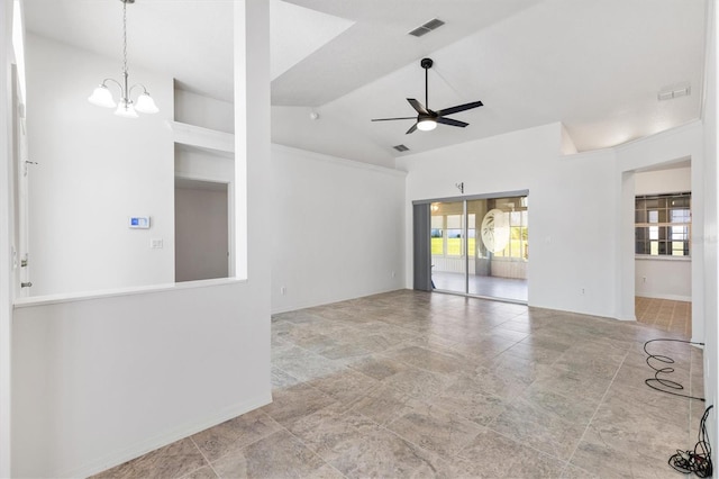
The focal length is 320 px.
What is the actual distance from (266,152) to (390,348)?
276cm

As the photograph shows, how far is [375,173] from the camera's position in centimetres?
763

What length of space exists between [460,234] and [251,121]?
5.88 meters

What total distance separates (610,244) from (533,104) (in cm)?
272

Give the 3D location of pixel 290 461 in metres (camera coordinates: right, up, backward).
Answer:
(-0.44, -1.40, -2.00)

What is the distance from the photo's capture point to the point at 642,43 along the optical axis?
389 cm

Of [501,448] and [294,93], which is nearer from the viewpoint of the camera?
[501,448]

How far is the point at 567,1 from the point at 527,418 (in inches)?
170

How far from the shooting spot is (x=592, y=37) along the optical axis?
3.98 m

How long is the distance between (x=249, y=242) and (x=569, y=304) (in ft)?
19.2

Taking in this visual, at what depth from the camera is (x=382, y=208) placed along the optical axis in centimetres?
778

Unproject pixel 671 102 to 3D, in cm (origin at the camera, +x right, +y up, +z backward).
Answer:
(467, 204, -477)

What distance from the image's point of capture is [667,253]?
666 cm

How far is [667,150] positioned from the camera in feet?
14.8

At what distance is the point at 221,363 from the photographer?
243 centimetres

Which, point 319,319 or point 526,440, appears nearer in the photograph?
point 526,440

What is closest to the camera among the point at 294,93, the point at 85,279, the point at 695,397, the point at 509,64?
the point at 695,397

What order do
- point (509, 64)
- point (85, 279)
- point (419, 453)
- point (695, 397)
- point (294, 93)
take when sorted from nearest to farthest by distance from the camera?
point (419, 453)
point (695, 397)
point (85, 279)
point (509, 64)
point (294, 93)

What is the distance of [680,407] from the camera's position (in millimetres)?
2615

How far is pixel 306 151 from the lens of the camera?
6.23 meters

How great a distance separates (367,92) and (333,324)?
4.27m

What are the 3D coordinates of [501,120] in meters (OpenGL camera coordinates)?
(2.75, 2.29, -6.14)
